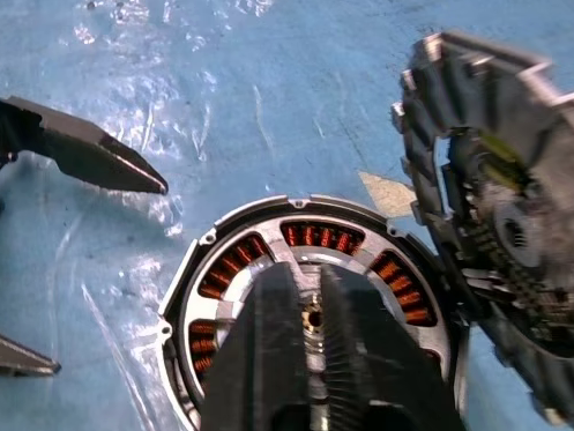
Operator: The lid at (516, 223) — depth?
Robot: 9.5 centimetres
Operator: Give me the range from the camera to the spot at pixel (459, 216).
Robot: 11.5 centimetres
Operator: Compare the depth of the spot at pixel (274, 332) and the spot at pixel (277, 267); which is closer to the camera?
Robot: The spot at pixel (274, 332)
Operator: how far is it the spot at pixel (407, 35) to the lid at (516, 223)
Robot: 23.6 centimetres
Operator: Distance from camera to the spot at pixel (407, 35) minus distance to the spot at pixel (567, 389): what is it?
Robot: 20.9 centimetres
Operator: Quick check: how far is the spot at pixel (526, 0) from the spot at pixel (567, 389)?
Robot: 32.6 centimetres
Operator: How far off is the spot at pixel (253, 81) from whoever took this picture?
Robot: 25.9 centimetres
